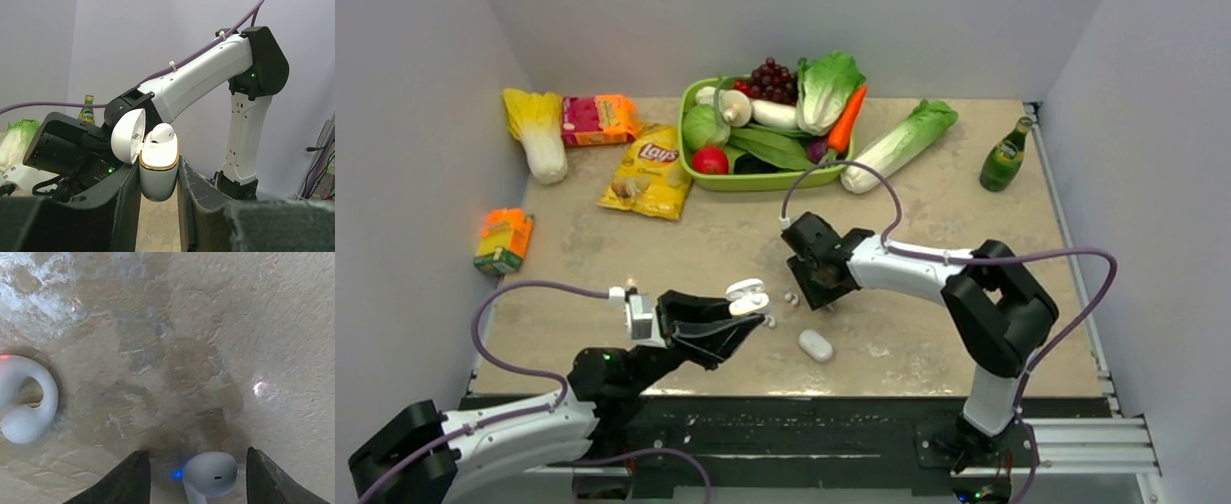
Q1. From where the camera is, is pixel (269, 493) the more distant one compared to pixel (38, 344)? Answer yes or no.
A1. No.

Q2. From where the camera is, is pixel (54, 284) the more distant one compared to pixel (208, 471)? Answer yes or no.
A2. No.

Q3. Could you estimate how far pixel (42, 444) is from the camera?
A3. About 0.147 metres.

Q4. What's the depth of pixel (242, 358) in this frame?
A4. About 0.136 metres.

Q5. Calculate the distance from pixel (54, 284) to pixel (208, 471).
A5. About 0.076 metres.

